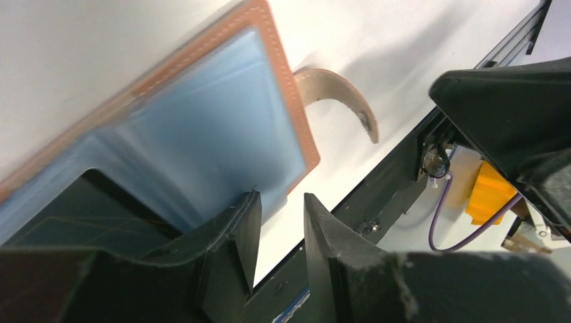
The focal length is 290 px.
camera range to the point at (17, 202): 8cm.
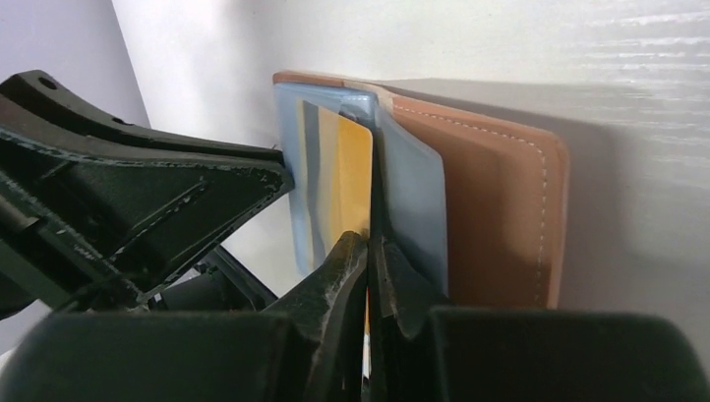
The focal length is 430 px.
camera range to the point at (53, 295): 17cm.
